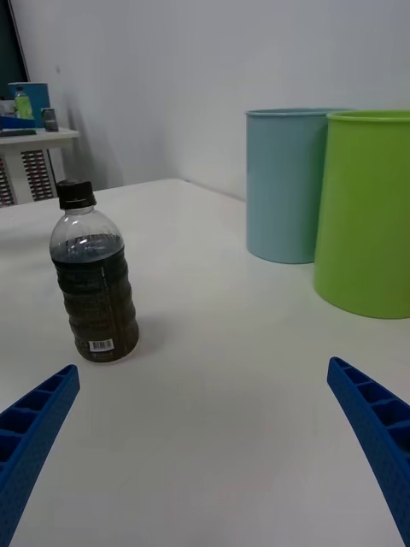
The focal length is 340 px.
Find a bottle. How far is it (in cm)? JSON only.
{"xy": [92, 282], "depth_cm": 30.3}
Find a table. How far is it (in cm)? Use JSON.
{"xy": [222, 427], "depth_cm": 27.8}
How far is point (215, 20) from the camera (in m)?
0.75
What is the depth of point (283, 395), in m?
0.31
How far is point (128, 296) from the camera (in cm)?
34.4
